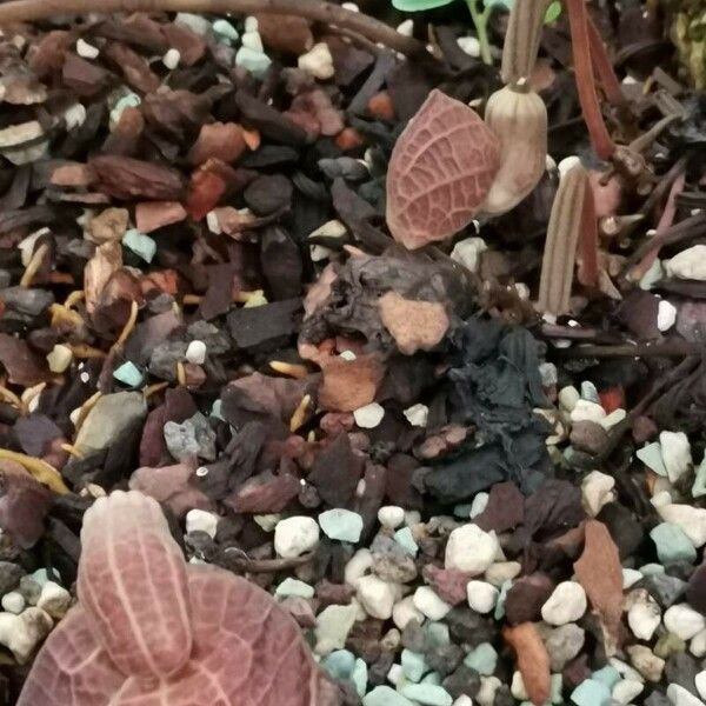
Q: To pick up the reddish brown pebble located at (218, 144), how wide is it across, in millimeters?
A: About 8 millimeters
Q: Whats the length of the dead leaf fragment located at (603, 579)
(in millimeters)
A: About 21 millimeters
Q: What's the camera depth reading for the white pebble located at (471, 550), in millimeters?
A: About 255 millimeters
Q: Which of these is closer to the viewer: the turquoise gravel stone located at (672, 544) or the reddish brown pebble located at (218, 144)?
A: The turquoise gravel stone
